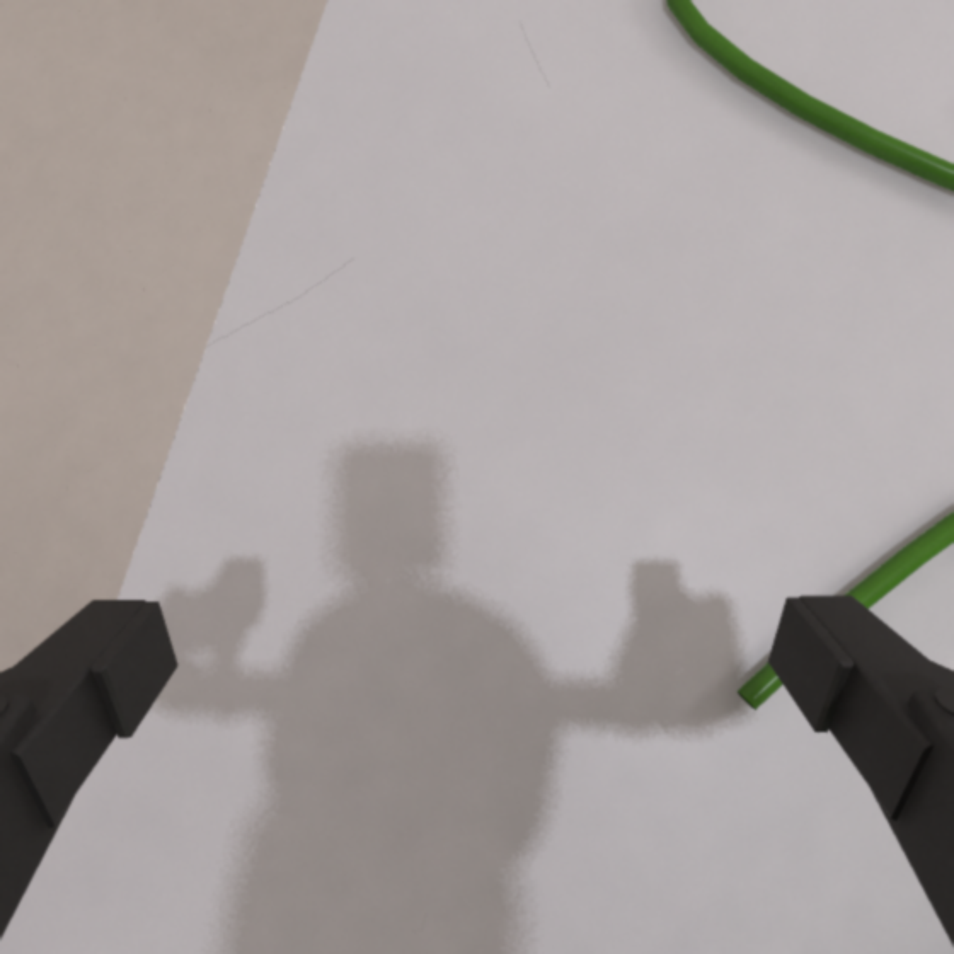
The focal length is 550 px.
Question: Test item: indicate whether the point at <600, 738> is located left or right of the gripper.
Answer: right

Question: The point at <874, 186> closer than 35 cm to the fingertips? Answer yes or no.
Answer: yes

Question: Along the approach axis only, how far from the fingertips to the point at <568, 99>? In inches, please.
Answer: around 5.9 in

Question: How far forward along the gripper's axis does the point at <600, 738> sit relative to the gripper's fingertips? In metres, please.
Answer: around 0.030 m

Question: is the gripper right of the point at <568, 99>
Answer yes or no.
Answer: no

